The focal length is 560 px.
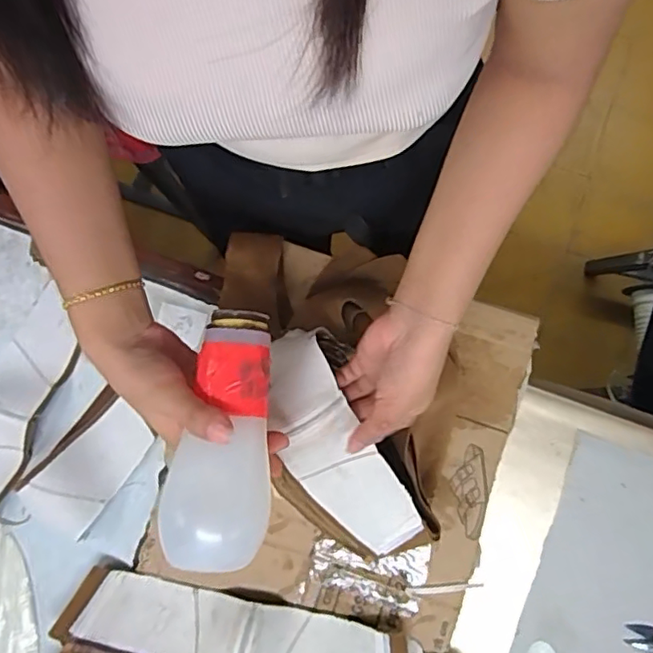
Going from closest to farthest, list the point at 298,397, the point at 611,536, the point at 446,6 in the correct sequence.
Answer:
the point at 446,6 → the point at 298,397 → the point at 611,536

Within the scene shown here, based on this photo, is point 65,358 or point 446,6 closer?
point 446,6

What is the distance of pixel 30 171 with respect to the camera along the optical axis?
0.398 metres

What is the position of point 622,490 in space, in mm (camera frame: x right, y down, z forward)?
(312, 167, 576)

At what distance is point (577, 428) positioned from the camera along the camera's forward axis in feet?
1.934

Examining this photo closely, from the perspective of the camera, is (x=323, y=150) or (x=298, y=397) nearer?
(x=323, y=150)

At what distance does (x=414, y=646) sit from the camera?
0.586m

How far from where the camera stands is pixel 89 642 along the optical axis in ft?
1.901

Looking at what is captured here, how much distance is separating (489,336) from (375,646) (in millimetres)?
324

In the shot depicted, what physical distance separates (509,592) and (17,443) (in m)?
0.520

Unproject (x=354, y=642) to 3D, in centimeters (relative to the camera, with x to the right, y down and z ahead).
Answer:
(3.4, 30.5, 58.6)

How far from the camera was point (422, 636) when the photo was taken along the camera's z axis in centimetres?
59.0

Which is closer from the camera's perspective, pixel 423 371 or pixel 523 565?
pixel 423 371

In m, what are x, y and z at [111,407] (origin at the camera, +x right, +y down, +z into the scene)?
(-0.213, 0.078, 0.612)

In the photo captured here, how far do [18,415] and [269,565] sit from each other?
0.963ft

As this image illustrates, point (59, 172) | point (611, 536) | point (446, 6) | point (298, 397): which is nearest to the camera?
point (446, 6)

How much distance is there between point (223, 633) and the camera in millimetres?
579

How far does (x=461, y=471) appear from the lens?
23.39 inches

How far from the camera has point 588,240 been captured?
4.196 ft

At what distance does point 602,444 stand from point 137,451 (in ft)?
1.581

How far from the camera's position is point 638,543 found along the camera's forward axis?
572 millimetres

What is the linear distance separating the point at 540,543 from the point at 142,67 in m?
0.567

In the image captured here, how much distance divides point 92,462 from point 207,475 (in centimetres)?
26.0
